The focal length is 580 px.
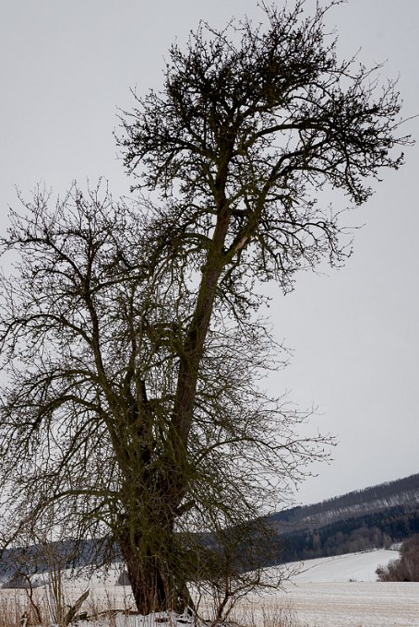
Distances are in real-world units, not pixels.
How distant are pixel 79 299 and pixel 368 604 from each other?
1246 inches

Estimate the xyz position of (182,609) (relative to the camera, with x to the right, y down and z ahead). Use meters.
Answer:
(-0.51, 5.48, 10.45)

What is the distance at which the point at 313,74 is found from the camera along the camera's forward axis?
11705 mm

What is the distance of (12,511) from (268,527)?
459 centimetres

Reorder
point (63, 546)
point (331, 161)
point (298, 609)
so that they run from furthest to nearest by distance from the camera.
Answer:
point (298, 609) → point (331, 161) → point (63, 546)

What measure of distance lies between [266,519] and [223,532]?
0.85 meters

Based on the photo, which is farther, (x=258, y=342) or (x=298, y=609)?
(x=298, y=609)

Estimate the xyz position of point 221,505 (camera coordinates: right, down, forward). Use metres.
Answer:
(0.19, 3.33, 9.89)

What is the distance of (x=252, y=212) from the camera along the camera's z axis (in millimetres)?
11634

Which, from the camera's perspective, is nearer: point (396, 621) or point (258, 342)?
point (258, 342)

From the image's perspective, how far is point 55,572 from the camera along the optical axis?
1027 cm

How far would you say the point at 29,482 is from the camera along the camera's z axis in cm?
1008

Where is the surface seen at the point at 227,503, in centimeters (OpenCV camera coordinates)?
(31, 333, 998)

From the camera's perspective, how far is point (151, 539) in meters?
9.85

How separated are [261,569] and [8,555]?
4.61 metres

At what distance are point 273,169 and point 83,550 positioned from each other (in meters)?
8.21

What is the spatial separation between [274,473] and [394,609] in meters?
24.4

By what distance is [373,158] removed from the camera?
11733 mm

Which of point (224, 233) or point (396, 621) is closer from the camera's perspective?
point (224, 233)

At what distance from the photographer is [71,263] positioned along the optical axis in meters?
11.3

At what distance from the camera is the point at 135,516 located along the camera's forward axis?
952 cm

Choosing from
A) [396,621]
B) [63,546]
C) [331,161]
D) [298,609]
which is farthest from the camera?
[298,609]

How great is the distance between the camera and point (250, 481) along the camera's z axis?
10085 millimetres
